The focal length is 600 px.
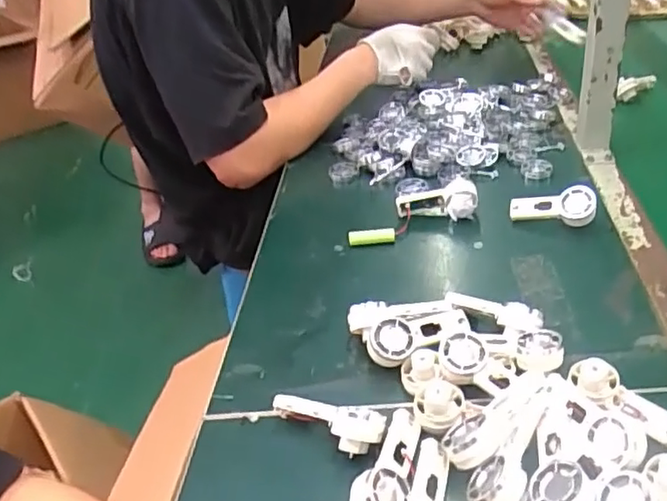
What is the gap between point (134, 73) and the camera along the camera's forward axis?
33.34 inches

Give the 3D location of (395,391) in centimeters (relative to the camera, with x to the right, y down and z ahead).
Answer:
(5.2, 11.7, 49.7)

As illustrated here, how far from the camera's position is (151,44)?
29.79 inches

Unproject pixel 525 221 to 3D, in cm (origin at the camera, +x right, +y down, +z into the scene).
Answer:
(21.5, -3.2, 65.4)

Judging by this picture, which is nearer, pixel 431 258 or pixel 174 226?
pixel 431 258

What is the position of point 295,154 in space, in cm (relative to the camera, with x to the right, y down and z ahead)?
(-4.7, -12.6, 82.7)

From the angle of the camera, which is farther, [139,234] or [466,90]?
[139,234]

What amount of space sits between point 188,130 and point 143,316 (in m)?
1.149

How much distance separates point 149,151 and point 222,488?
634mm

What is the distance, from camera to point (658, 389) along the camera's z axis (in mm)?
449

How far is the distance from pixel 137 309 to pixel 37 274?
31.7 centimetres

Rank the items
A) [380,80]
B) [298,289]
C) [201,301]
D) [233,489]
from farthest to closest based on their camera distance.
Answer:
[201,301]
[380,80]
[298,289]
[233,489]

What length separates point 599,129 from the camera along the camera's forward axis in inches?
29.36

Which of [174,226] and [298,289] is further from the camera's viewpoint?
[174,226]

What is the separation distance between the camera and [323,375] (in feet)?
1.722

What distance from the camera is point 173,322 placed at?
1.807 m

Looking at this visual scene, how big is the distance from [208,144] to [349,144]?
0.178m

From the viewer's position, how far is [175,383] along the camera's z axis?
2.792 feet

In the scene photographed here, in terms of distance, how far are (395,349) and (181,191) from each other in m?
0.587

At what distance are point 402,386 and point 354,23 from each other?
85.0 centimetres

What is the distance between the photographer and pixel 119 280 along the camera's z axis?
1858mm

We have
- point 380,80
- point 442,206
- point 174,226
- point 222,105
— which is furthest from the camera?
point 174,226

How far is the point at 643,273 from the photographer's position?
0.562 m
